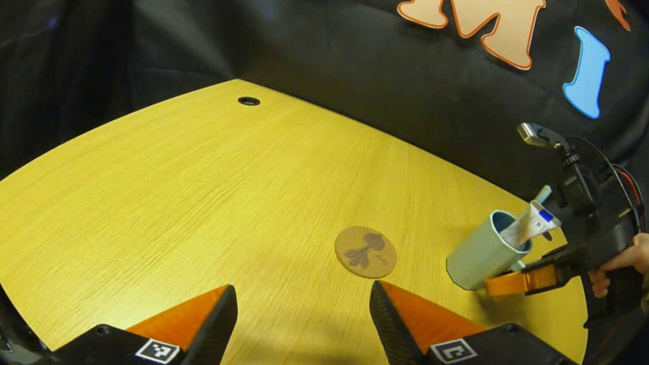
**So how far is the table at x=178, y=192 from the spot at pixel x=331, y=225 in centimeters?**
19.8

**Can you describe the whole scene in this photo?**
A wooden table with a round brown coaster on it stands in front of a dark backdrop decorated with colourful letter shapes. On the right, a hand-held gripper device is next to a tilted pale cup with a packet or tube in it. Black and orange gripper fingers show at the bottom edge.

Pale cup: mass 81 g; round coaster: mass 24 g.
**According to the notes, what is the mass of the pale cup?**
The pale cup has a mass of 81 g.

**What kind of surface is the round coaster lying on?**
A light wooden tabletop

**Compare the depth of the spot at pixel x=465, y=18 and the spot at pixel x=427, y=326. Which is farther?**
spot at pixel x=465, y=18

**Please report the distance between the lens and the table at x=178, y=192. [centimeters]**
28.4

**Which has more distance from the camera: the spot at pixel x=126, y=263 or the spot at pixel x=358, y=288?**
spot at pixel x=358, y=288

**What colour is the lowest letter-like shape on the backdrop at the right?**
Light blue with an orange edge

